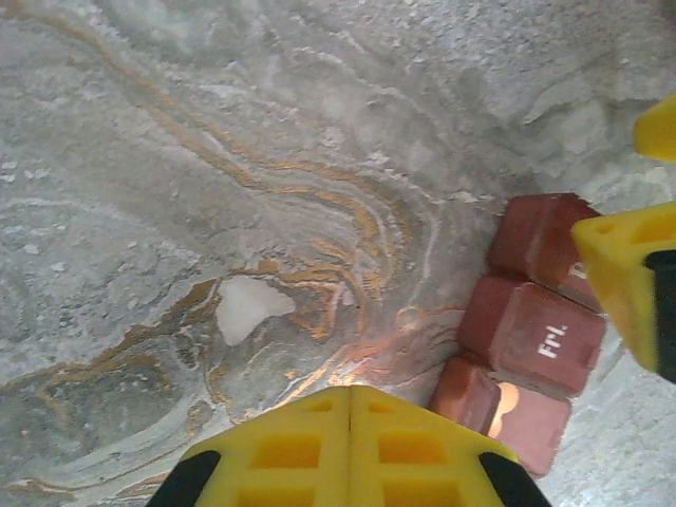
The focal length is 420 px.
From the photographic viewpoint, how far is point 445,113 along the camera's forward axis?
0.429ft

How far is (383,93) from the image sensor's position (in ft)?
0.41

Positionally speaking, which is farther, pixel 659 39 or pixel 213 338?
pixel 659 39

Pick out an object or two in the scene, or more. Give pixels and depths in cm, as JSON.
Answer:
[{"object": "pill box", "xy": [528, 329], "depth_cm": 12.1}]

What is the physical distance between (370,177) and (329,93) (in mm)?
27

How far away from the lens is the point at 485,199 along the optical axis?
13.9cm

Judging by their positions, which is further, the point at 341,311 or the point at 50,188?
the point at 341,311

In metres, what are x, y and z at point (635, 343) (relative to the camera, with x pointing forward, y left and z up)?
(0.102, -0.072, -0.022)

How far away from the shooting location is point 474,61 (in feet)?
0.43

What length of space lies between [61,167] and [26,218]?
0.01 meters

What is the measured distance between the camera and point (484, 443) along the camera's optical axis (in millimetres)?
64

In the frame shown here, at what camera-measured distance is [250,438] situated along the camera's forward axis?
0.07 m

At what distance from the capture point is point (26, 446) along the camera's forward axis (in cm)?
10.2

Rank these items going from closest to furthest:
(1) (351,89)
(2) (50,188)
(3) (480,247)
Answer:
(2) (50,188) < (1) (351,89) < (3) (480,247)

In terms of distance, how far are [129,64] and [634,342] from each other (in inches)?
5.62

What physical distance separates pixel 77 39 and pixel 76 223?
4.4 centimetres

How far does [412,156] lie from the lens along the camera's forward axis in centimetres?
12.9

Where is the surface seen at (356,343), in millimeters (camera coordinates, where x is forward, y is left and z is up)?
(129, -4, -28)
